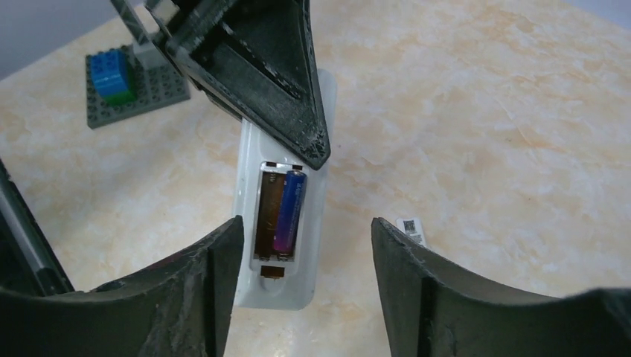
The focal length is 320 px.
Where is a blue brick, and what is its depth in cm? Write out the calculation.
Position in the image: (108, 63)
Opposite edges: (105, 53), (113, 94)
Apparent size = √((113 − 105)² + (94 − 53)²) = 42 px
Actual size ≈ 5.1 cm
Distance from the camera = focal length × actual size ÷ apparent size = 320 × 5.1 ÷ 42 = 38.9 cm
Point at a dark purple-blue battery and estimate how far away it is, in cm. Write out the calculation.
Position in the image: (295, 189)
Opposite edges: (282, 254), (297, 170)
Apparent size = √((297 − 282)² + (254 − 170)²) = 85 px
Actual size ≈ 4.4 cm
Distance from the camera = focal length × actual size ÷ apparent size = 320 × 4.4 ÷ 85 = 16.6 cm
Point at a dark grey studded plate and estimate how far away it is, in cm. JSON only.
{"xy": [161, 83], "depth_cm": 41.5}
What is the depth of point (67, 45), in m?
0.473
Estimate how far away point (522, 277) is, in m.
0.294
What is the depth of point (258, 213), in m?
0.164
